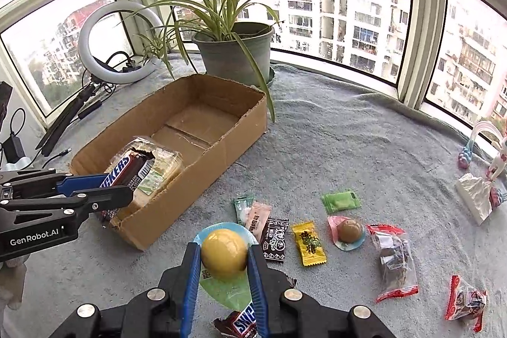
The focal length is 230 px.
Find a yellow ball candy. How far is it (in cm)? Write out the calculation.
Pixel: (223, 249)
Edge pixels: (224, 228), (224, 279)
Apparent size = 279 - 228 = 51 px
True size ~ 2.7 cm
Distance from the camera = focal length * true size / apparent size = 230 * 2.7 / 51 = 12.2 cm
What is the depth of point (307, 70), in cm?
43.3
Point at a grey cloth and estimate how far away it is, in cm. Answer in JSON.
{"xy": [335, 137], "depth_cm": 31.3}
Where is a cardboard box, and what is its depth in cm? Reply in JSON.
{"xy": [208, 118], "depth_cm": 36.9}
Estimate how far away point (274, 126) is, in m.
0.343
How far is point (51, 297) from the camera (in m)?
0.226
